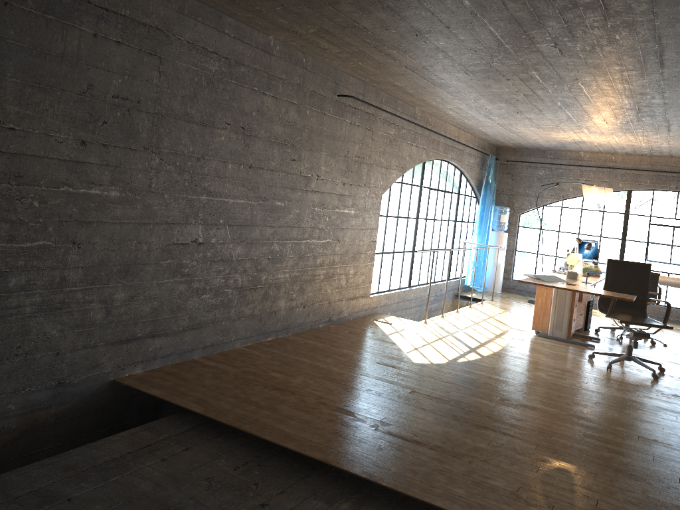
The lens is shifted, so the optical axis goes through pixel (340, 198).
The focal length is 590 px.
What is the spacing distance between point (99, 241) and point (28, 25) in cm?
126

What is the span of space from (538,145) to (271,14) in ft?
21.4

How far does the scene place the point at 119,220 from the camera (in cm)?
362

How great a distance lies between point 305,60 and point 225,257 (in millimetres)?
1870

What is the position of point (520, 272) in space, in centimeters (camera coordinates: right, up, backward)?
(772, -318, -2502)

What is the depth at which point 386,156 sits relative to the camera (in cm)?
670

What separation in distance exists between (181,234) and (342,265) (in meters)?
2.34

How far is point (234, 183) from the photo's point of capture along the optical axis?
4.50 m

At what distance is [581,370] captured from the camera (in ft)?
17.5

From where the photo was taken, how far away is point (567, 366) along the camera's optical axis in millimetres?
5399

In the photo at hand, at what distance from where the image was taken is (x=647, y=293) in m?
5.83

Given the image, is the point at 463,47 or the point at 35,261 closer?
the point at 35,261

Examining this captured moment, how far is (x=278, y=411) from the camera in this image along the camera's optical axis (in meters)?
3.48

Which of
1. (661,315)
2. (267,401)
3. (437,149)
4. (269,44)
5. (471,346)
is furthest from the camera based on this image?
(661,315)

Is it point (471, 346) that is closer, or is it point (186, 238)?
point (186, 238)

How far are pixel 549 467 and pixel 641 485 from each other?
1.51 ft

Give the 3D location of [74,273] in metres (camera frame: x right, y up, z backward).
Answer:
(-1.53, -0.44, -3.38)

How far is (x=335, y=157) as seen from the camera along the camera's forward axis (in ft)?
18.8

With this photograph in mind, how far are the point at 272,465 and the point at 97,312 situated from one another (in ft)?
4.68

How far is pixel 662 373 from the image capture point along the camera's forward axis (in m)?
5.58

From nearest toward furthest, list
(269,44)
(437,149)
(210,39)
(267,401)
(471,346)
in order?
(267,401) < (210,39) < (269,44) < (471,346) < (437,149)

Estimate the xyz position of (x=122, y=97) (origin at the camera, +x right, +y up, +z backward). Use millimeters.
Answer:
(-1313, 609, -3539)

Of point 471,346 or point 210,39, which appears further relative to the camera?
point 471,346
